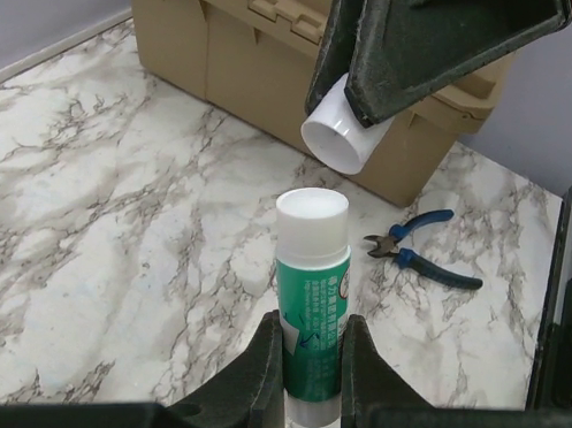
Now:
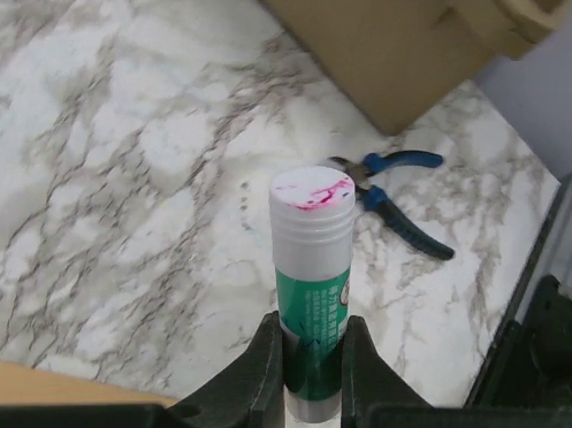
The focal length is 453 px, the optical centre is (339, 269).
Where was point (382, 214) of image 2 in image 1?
[415, 267]
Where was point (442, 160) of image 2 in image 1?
[453, 212]
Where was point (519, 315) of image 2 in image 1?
[556, 318]
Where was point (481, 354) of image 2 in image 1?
[530, 357]
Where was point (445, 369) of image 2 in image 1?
[502, 375]
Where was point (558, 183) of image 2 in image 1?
[561, 199]
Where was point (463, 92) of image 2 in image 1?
[455, 154]
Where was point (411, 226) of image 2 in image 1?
[440, 269]
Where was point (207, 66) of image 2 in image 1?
[261, 200]
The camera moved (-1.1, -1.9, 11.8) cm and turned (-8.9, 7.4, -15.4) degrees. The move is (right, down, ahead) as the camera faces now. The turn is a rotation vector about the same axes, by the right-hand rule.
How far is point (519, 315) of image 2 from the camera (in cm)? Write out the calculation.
Match in image 1: (556, 318)
Lens distortion: small
Without the rotation = (556, 318) rotated by (8.9, -7.4, 15.4) degrees = (476, 292)
Parallax in x = 476 − 519 = -43 px
Pixels from centre = 476 − 339 = 137 px
Depth = (focal length × move right − pixels from centre × move ahead) / parallax = (453 × (-1.1) − 137 × 11.8) / (-43) = (-498.3 − 1616.6) / (-43) = -2114.9 / (-43) = 49.2 cm
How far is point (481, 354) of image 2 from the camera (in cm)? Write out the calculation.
Match in image 1: (530, 357)
Lens distortion: small
Without the rotation = (530, 357) rotated by (8.9, -7.4, 15.4) degrees = (442, 321)
Parallax in x = 442 − 481 = -39 px
Pixels from centre = 442 − 339 = 103 px
Depth = (focal length × move right − pixels from centre × move ahead) / parallax = (453 × (-1.1) − 103 × 11.8) / (-39) = (-498.3 − 1215.4) / (-39) = -1713.7 / (-39) = 43.9 cm
